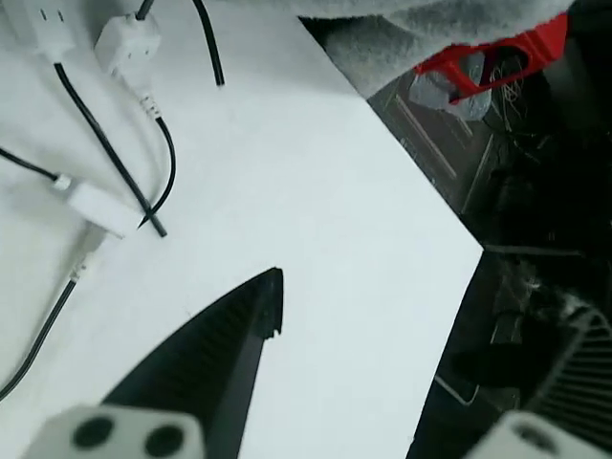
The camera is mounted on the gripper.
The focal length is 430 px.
In this image, the depth of the plug at pixel <100, 205> is roughly 29.9 cm.
Comparing point <488, 228> with point <126, 427>, the nearer to the camera is point <126, 427>.
For point <333, 181> versus point <209, 14>, closer to the camera is point <209, 14>.
From the viewpoint of this photo, point <523, 93> is 180.5 cm away.
The actual distance between point <209, 14> and the plug at pixel <100, 205> is close to 18.6 cm.
